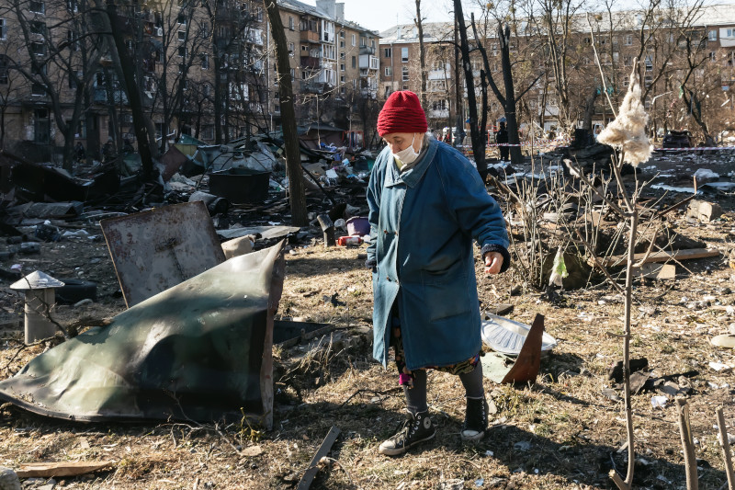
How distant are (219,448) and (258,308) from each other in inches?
26.9

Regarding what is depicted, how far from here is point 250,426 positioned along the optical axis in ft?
11.5

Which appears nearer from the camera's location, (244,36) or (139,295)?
(139,295)

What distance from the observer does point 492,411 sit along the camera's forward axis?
375 centimetres

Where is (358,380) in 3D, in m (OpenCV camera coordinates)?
(-0.05, 0.80, 4.28)

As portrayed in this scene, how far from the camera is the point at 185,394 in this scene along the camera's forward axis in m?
3.56

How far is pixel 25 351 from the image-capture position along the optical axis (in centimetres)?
496

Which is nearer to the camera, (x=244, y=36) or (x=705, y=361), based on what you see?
(x=705, y=361)

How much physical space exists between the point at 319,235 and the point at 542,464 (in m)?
8.29

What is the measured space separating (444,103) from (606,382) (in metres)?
59.4

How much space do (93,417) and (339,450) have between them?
1257 mm

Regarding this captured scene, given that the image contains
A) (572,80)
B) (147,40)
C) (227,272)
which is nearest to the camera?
(227,272)

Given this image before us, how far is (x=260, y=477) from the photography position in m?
3.13

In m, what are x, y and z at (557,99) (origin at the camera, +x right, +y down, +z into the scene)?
(11.46, -8.77, 43.47)

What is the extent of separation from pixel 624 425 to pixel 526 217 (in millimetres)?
3274

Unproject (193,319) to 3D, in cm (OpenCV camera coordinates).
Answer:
(-88, 38, 364)

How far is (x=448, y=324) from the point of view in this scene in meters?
3.03

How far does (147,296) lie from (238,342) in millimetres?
2122

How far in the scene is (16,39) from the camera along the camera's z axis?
37.5 m

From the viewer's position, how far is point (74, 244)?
11016 mm

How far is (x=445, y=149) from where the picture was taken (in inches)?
123

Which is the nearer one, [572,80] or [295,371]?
[295,371]

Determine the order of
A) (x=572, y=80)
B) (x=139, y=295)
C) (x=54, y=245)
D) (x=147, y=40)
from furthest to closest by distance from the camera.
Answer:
(x=572, y=80), (x=147, y=40), (x=54, y=245), (x=139, y=295)
